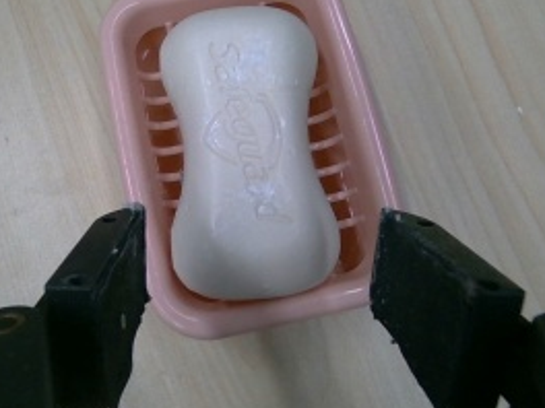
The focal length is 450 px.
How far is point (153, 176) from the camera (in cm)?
14.4
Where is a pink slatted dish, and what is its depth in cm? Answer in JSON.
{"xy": [131, 145], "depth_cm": 14.4}
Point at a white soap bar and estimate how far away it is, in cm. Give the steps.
Position in the image: (248, 153)
Endpoints: (240, 6), (259, 296)
Size in the image = √((259 - 240)² + (296 - 6)²) = 291 px
True size ≈ 8.8 cm
Distance = focal length × true size / size in the image = 450 × 8.8 / 291 = 13.6 cm
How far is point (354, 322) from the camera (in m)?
0.167
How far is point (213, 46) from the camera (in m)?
0.132
